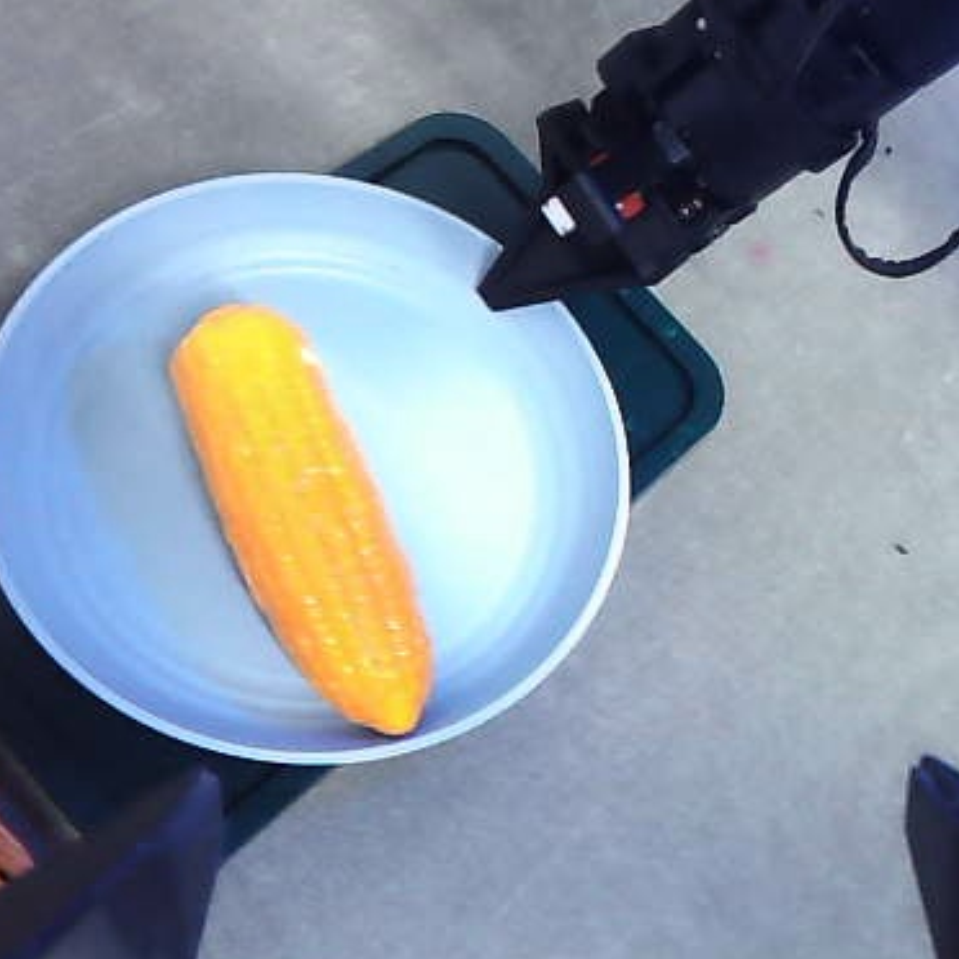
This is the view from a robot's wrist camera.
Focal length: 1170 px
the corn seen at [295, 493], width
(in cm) 4.6
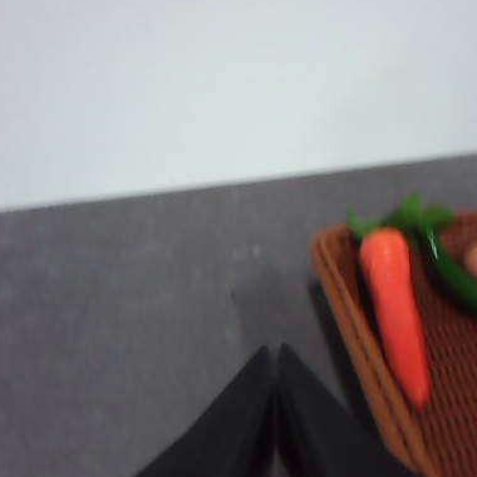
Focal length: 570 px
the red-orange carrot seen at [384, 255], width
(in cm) 2.8
